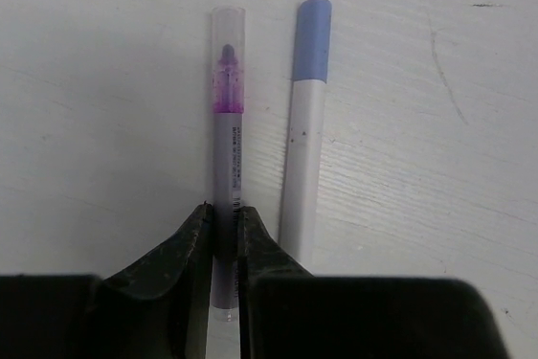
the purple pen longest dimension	4.9 inches.
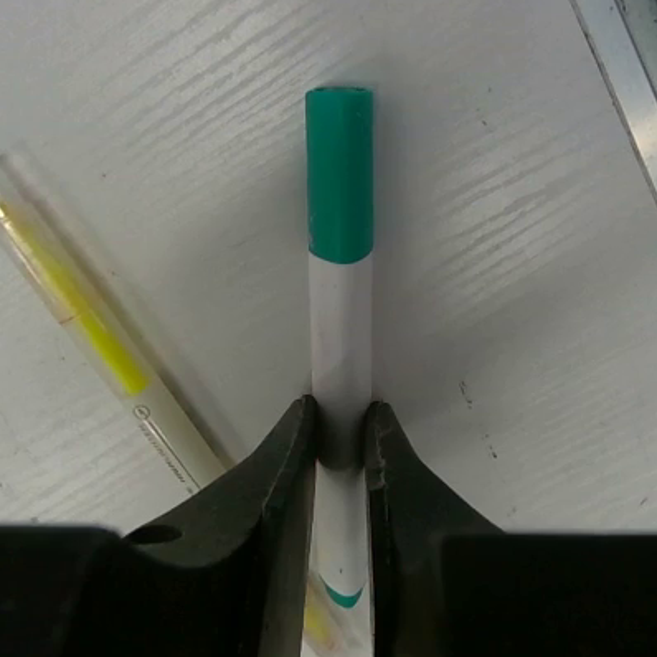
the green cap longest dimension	1.2 inches.
